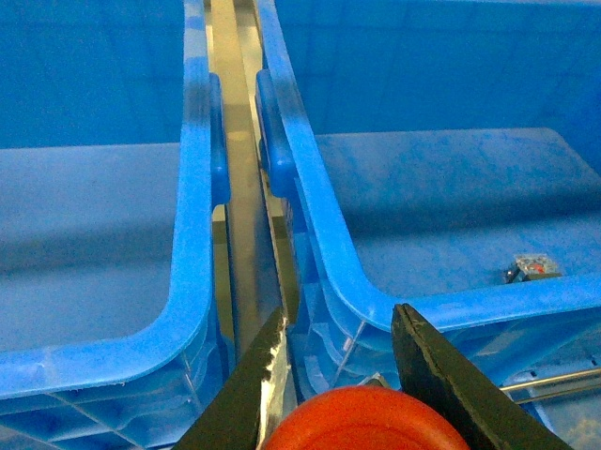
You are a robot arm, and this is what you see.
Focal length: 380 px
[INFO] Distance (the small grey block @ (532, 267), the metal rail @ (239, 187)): 28.1 cm
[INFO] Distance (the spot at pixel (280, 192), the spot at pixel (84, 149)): 29.2 cm
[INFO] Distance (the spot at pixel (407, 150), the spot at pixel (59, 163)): 38.2 cm
